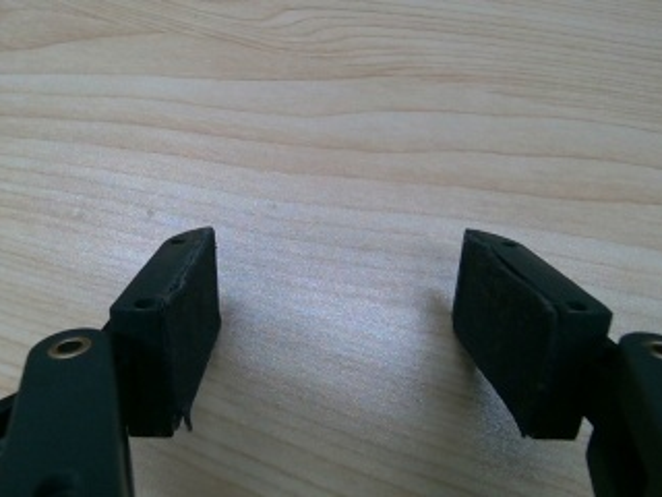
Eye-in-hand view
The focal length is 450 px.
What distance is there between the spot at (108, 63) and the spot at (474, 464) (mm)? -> 159 mm.
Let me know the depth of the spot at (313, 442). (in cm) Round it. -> 9 cm.
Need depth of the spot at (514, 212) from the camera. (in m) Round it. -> 0.13 m.
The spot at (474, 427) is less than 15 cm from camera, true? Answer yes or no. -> Yes.
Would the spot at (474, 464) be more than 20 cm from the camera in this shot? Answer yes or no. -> No.
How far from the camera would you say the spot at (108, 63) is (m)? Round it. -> 0.15 m.
